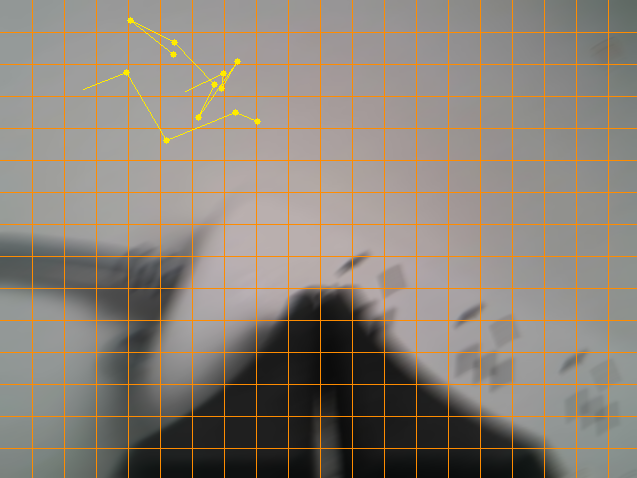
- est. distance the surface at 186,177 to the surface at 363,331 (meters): 0.100
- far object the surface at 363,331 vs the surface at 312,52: surface at 312,52
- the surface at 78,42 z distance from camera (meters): 0.177
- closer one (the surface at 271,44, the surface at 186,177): surface at 186,177
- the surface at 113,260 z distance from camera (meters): 0.130
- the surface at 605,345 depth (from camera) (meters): 0.177
